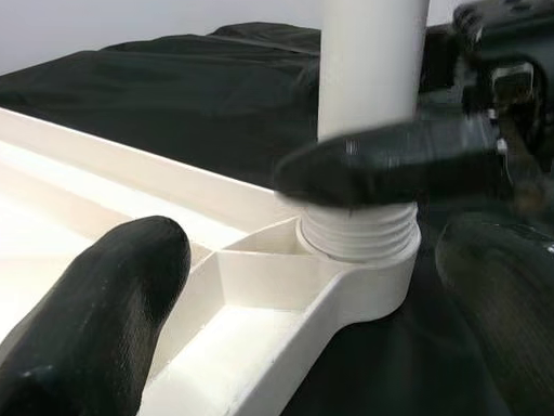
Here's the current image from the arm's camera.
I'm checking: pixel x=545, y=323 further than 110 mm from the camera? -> no
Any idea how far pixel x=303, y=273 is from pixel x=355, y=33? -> 104 mm
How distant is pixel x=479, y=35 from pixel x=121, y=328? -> 124 mm
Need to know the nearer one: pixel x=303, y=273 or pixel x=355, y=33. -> pixel x=355, y=33
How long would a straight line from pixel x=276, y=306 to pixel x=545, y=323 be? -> 149 mm
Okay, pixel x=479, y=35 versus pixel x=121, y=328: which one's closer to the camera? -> pixel x=121, y=328
